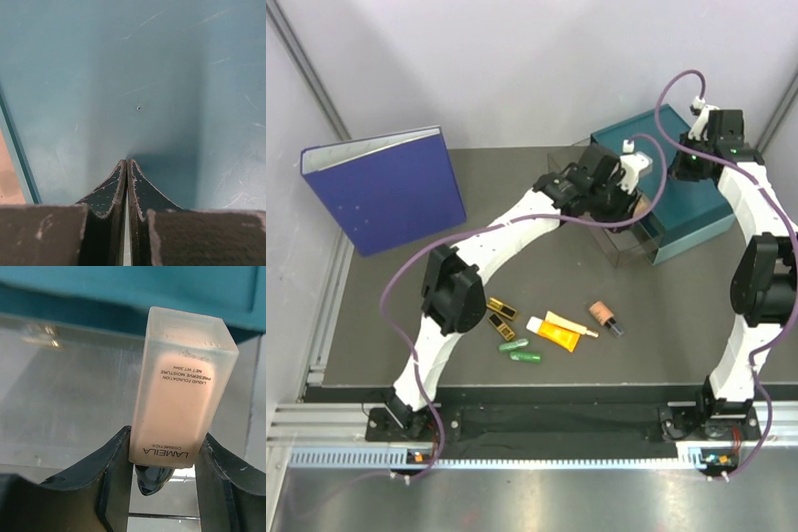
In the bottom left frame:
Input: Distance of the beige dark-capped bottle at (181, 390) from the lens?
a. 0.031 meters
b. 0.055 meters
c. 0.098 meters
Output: c.
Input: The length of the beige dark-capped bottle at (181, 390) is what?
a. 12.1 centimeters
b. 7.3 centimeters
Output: b.
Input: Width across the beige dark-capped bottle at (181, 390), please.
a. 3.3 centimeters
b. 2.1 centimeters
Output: a.
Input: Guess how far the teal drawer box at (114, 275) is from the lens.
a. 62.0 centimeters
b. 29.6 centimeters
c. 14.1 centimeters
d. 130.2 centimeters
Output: c.
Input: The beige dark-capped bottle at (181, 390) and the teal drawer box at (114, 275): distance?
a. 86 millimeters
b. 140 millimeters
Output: a.
